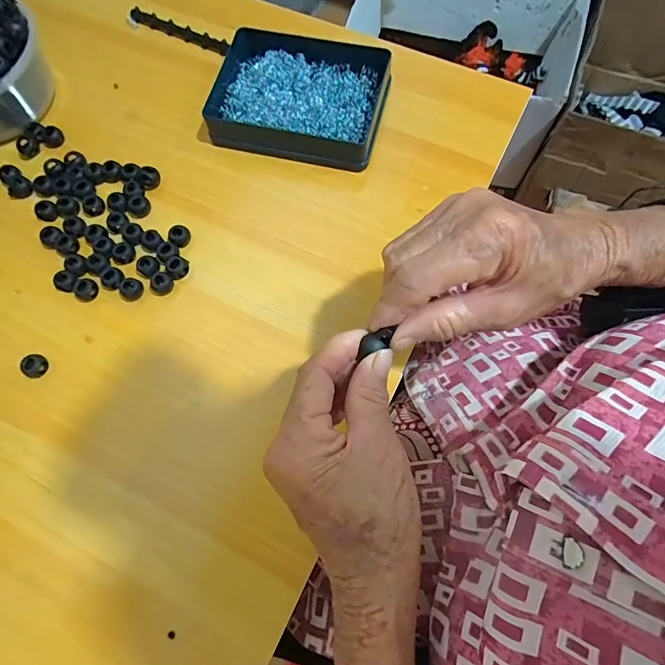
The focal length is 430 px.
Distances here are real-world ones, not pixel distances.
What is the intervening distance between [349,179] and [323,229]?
2.07 inches

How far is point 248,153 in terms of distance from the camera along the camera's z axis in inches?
15.12

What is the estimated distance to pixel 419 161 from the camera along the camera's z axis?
375mm

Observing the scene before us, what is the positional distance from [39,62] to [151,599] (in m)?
0.500

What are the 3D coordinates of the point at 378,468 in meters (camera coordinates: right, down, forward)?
(0.022, 0.064, 0.201)

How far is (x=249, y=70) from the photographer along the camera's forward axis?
0.391 metres

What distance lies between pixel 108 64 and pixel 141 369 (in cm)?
32.2

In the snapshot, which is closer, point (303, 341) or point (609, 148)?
point (303, 341)

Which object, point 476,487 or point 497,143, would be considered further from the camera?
point 497,143

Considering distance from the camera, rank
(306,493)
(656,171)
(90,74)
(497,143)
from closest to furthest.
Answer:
1. (306,493)
2. (497,143)
3. (90,74)
4. (656,171)

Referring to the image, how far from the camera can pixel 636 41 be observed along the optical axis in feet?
2.548

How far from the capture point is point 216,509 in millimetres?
297

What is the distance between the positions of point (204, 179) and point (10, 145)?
0.188 meters

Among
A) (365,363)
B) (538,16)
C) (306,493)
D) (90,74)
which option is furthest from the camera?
(538,16)

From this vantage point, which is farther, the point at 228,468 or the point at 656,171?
the point at 656,171

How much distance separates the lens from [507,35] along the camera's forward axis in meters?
0.832

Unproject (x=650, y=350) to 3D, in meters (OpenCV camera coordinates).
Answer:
(0.167, 0.009, 0.225)

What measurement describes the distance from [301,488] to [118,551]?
0.593 ft

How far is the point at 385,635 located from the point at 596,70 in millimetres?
1104

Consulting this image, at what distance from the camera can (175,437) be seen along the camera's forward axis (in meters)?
0.315

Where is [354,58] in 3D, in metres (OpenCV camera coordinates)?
(0.020, -0.250, 0.391)

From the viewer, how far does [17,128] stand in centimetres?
39.3

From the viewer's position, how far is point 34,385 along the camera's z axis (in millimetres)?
333
